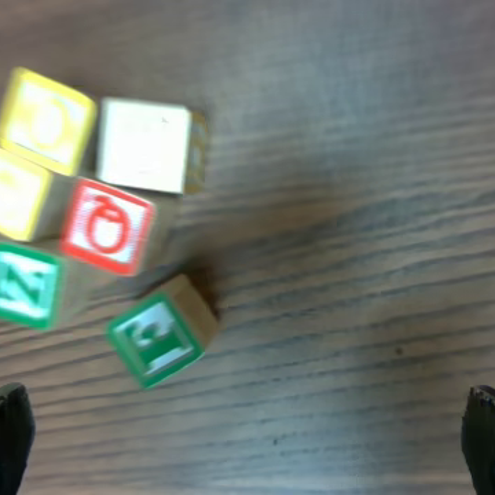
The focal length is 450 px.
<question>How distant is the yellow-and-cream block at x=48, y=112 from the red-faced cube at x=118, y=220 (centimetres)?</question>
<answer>~5 centimetres</answer>
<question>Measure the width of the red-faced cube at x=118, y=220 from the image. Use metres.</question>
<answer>Just about 0.04 metres.</answer>
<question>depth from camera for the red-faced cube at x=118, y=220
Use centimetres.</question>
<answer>It's roughly 17 centimetres from the lens.</answer>
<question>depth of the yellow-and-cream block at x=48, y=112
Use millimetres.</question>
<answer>The depth is 163 millimetres.</answer>
